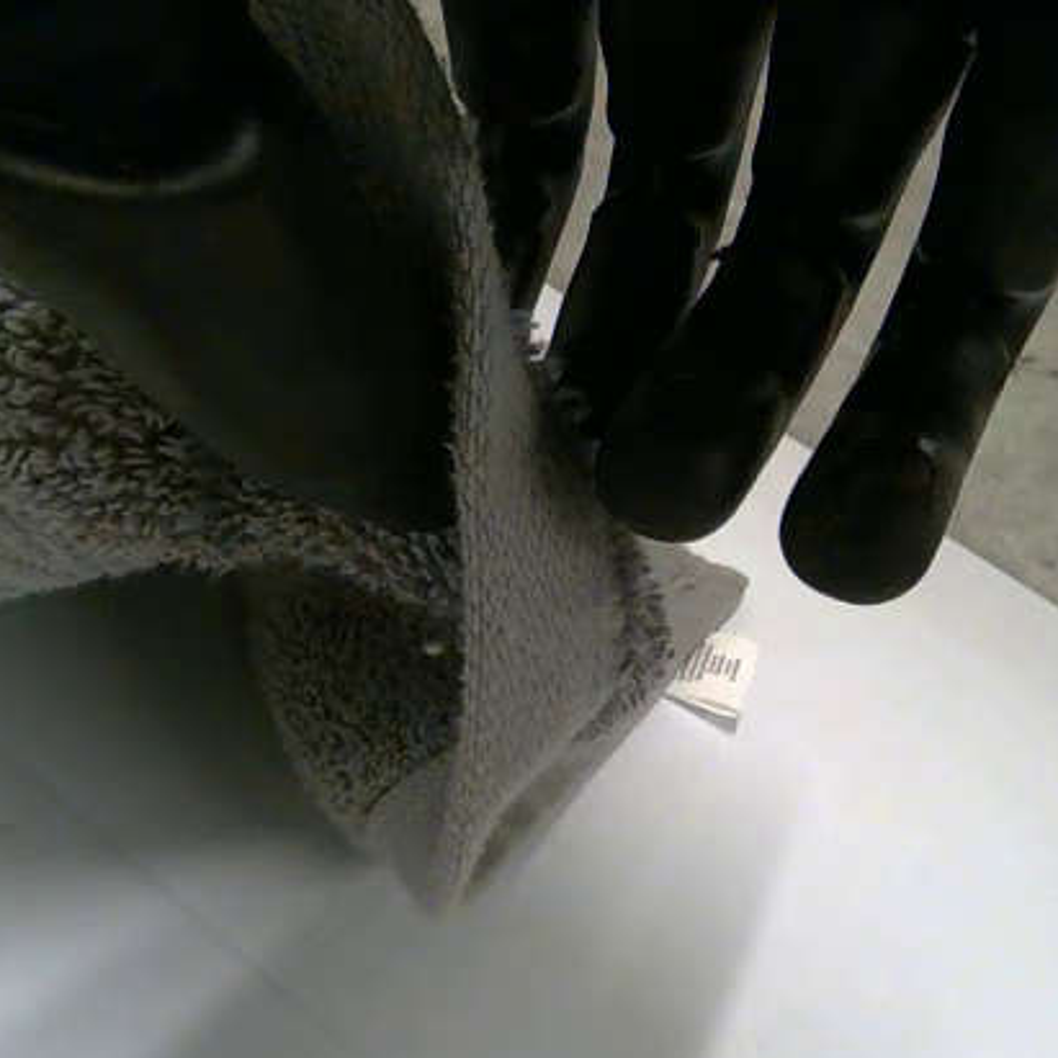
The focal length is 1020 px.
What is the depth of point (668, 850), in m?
0.240
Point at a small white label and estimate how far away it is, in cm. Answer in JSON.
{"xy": [711, 670], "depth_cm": 32.1}
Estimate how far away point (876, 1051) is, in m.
0.220
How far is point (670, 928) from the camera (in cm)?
21.9
